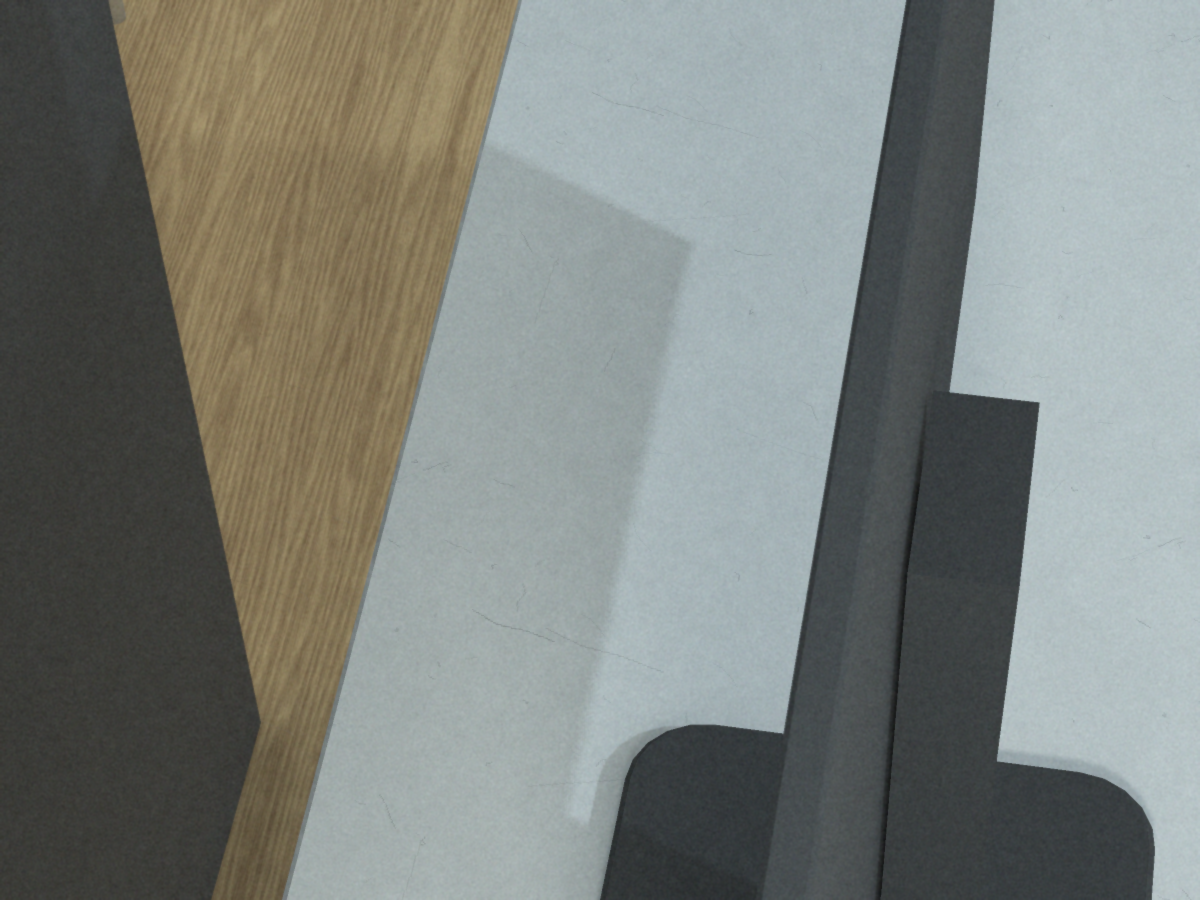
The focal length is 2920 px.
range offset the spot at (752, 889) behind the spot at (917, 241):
39.1 centimetres
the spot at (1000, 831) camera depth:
92.5 centimetres
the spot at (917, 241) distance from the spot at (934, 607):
15.7 centimetres
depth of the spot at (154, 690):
157.6 centimetres
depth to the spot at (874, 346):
48.6 centimetres
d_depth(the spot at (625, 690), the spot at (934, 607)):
31.6 centimetres
